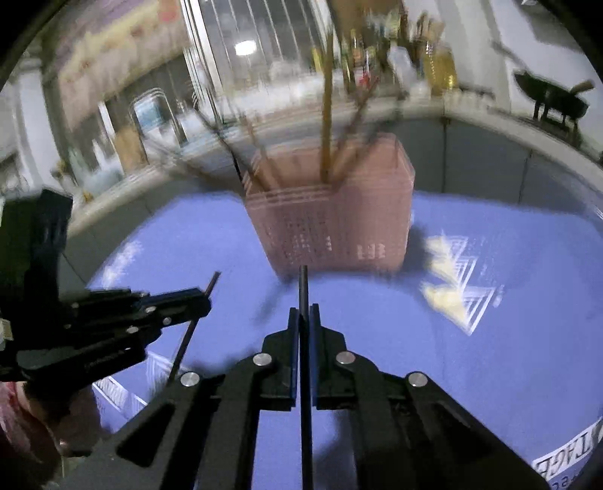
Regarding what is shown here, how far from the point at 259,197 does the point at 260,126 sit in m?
0.560

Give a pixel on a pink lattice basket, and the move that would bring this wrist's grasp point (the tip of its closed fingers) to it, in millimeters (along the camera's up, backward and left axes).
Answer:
(332, 225), offset (67, -95, -27)

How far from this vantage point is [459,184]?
27.37 inches

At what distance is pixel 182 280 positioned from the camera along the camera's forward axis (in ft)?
1.021

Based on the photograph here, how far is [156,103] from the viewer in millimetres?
873

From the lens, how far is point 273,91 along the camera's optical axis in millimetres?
944

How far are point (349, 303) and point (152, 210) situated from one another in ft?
2.668

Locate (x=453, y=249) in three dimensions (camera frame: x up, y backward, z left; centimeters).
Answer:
(1.0, -24.7, -18.8)

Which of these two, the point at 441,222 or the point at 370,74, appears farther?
the point at 370,74

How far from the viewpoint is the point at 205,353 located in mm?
217

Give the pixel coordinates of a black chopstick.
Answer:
[302, 286]

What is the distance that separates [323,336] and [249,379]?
0.130 ft

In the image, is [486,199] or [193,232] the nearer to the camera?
[193,232]

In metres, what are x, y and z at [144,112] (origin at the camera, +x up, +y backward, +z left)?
(0.799, -0.856, 0.875)

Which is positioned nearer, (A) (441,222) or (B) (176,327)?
(B) (176,327)

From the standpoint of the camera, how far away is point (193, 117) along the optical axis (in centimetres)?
96.2

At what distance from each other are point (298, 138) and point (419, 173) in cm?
47.5

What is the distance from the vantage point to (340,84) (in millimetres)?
937

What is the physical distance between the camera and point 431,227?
0.288m
